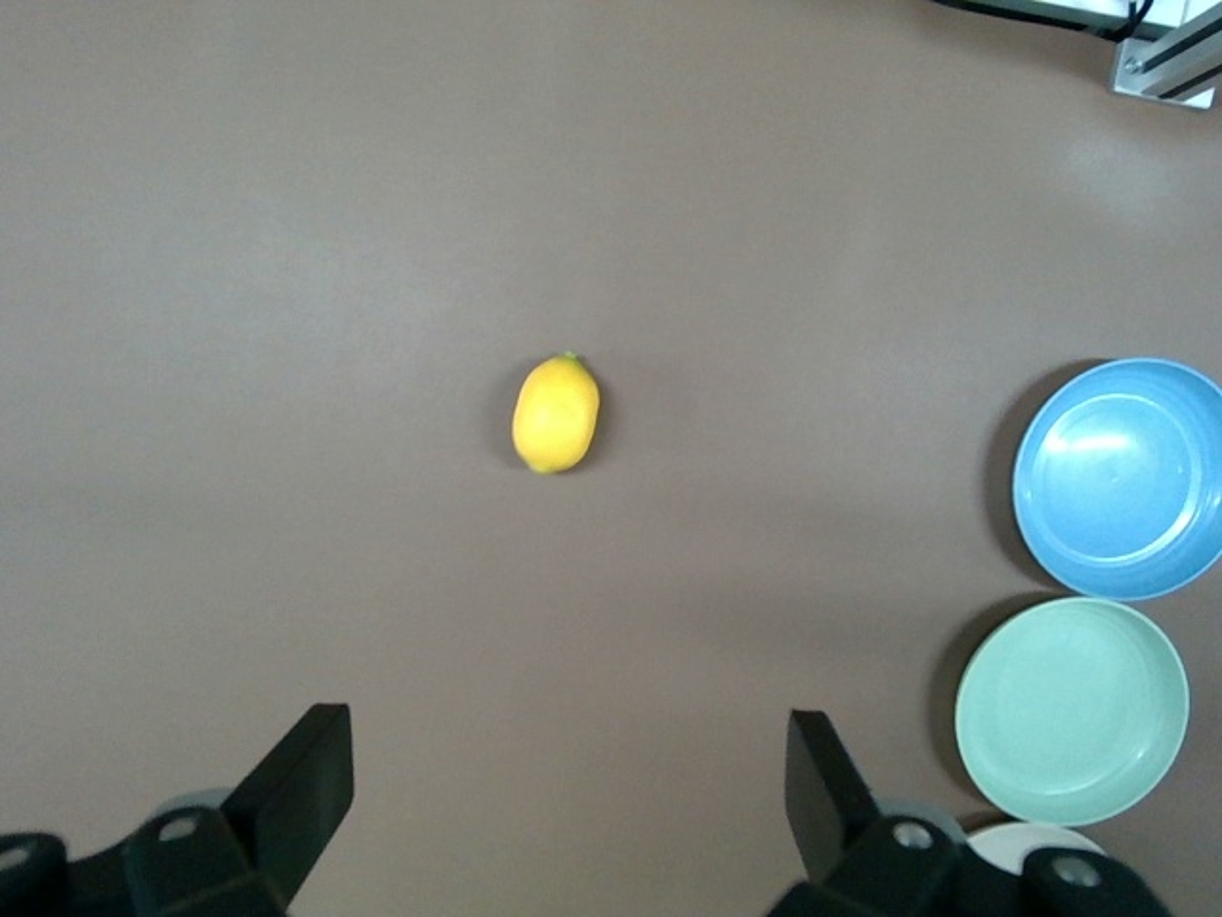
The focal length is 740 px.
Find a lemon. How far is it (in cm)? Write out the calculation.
Pixel: (558, 400)
Endpoints: (541, 473), (571, 354)
Size in pixels = sqrt((571 - 541)^2 + (473 - 354)^2) = 123 px
True size: about 9.0 cm
Distance from the camera = focal length * true size / size in pixels = 740 * 9.0 / 123 = 54.1 cm
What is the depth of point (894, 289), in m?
0.593
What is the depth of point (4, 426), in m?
0.573
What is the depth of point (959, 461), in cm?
60.9
